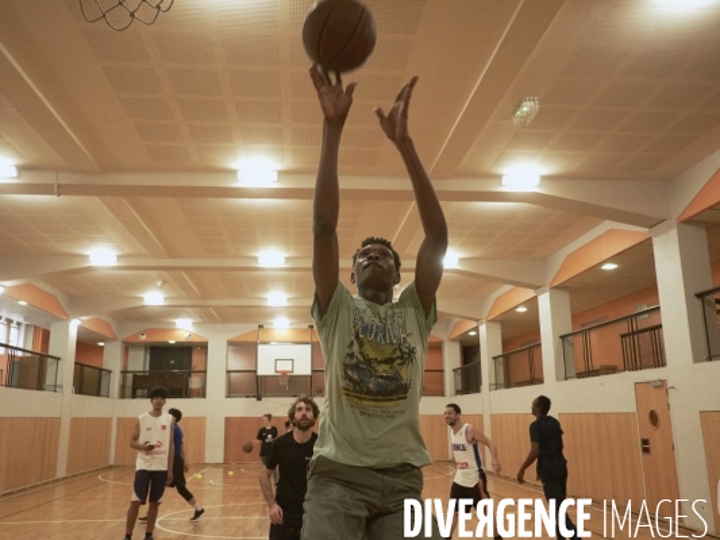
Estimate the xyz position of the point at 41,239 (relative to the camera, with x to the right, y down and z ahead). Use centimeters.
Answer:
(-596, -57, 1219)

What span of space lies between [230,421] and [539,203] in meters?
15.3

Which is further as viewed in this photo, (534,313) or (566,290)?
(534,313)

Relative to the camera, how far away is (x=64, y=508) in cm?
1154

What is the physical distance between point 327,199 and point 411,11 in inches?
159

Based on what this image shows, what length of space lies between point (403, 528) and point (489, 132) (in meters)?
6.55

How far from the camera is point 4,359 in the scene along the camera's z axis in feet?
65.0

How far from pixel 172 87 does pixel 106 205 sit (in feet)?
13.7

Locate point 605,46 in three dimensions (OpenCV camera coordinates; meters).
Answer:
(2.32, -2.11, 6.23)

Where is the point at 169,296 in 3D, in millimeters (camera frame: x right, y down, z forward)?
(-5208, 720, 17890)

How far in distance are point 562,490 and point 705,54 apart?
185 inches

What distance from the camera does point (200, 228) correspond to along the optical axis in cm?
1159

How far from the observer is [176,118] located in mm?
7422

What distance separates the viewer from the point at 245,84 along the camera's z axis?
6701 millimetres

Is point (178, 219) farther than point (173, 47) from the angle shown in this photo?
Yes

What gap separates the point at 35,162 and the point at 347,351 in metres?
7.94

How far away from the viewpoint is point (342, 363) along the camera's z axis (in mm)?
2119

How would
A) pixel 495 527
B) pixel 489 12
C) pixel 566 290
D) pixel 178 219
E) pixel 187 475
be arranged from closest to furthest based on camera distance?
pixel 489 12, pixel 495 527, pixel 178 219, pixel 566 290, pixel 187 475

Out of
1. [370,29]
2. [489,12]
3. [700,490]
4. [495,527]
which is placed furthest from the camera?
[700,490]

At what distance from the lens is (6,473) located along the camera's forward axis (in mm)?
13606

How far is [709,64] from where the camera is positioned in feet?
21.4

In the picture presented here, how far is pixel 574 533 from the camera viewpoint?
6585 mm
